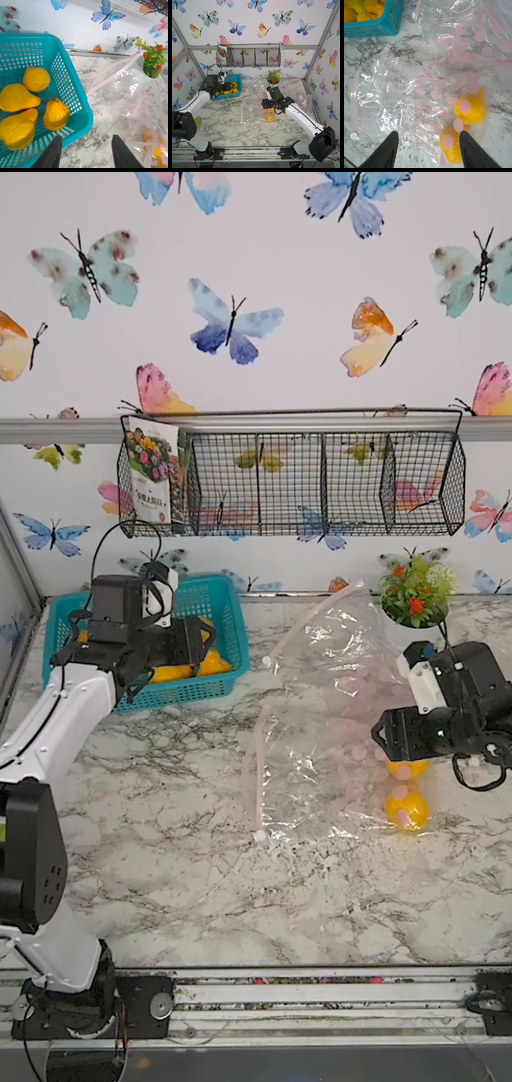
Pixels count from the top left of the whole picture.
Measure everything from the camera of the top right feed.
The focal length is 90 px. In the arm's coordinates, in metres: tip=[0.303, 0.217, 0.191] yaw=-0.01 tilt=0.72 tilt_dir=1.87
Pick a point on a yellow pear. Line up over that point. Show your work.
Yellow pear: at (471, 107)
Where the gripper would land: (443, 117)
Gap right in the image ≈ 0.064 m
Gap up in the image ≈ 0.027 m
Image right, in the arm's axes = (cos(yaw), sin(yaw)) = (cos(-0.01), sin(-0.01)) = (1.000, -0.010)
Image up, in the arm's axes = (-sin(yaw), cos(yaw)) = (0.010, 1.000)
Move = gap right × image right + gap up × image up = 0.064 × (1.000, -0.010) + 0.027 × (0.010, 1.000) = (0.064, 0.026) m
Target = tip + move = (0.303, 0.217) + (0.064, 0.026) = (0.367, 0.243) m
Distance to move = √(0.064² + 0.026²) = 0.069 m
Lined up before moving (within 0.02 m)? 0.069 ≥ 0.02, so no
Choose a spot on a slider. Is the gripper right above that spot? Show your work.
Slider: at (353, 135)
Where the gripper would land: (443, 117)
Gap right in the image ≈ -0.204 m
Gap up in the image ≈ -0.037 m
Image right, in the arm's axes = (cos(yaw), sin(yaw)) = (cos(-0.01), sin(-0.01)) = (1.000, -0.010)
Image up, in the arm's axes = (-sin(yaw), cos(yaw)) = (0.010, 1.000)
Move = gap right × image right + gap up × image up = -0.204 × (1.000, -0.010) + (-0.037) × (0.010, 1.000) = (-0.204, -0.035) m
Target = tip + move = (0.303, 0.217) + (-0.204, -0.035) = (0.099, 0.182) m
Distance to move = √((-0.204)² + (-0.035)²) = 0.207 m
Lined up (within 0.02 m)? 0.207 ≥ 0.02, so no
